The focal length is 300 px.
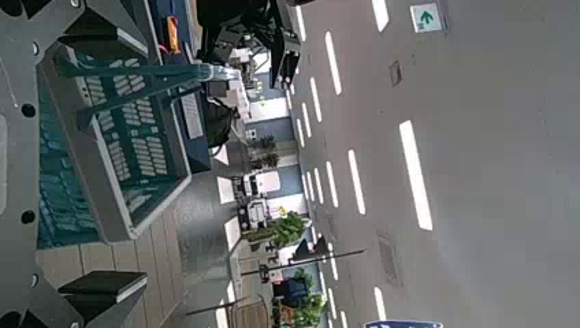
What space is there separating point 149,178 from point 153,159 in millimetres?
33

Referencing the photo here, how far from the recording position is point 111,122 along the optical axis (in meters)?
0.42

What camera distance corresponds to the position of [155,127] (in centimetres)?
43.7

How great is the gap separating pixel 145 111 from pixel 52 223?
194 mm

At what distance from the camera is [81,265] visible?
0.45m

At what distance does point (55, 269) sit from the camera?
1.326 ft

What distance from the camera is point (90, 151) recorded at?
0.746ft

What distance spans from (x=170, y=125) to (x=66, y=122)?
0.22 metres

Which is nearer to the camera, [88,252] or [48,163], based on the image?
[48,163]

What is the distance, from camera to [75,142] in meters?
0.22

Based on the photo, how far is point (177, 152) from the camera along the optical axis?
0.45 m

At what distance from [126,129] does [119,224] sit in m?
0.24

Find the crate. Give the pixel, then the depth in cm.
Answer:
[130, 151], 45.3 cm

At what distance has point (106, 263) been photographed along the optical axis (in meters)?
0.51

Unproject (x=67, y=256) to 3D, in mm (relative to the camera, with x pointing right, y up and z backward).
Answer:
(-324, -131, -425)

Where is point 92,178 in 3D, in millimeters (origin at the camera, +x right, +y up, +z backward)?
(-155, -10, -230)
